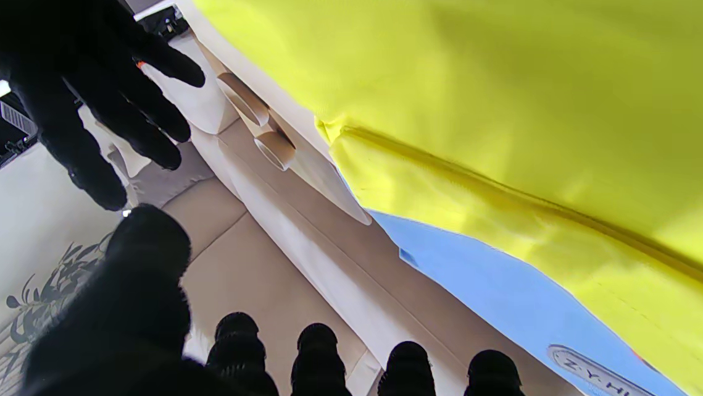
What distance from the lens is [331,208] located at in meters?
0.65

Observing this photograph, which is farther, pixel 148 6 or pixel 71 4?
pixel 148 6

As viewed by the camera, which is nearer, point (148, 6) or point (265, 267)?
point (265, 267)

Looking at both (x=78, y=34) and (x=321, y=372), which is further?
(x=78, y=34)

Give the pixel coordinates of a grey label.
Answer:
(609, 380)

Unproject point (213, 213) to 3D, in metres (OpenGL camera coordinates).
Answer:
(-0.299, -0.034, -0.719)

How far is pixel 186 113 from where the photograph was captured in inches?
34.60

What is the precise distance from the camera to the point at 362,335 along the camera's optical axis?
519 mm

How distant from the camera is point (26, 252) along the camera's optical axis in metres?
0.67

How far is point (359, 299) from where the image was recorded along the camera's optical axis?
540 millimetres

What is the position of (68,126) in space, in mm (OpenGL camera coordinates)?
(-158, 40, -182)

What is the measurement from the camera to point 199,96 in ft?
2.98

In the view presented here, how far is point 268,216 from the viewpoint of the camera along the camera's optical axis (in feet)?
2.22

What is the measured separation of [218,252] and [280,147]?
0.863ft

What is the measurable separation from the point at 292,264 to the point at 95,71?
0.48 metres

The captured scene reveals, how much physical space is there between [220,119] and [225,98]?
6.7 centimetres

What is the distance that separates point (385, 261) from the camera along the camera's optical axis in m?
0.56

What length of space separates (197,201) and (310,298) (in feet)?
1.17

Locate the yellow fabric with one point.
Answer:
[516, 98]
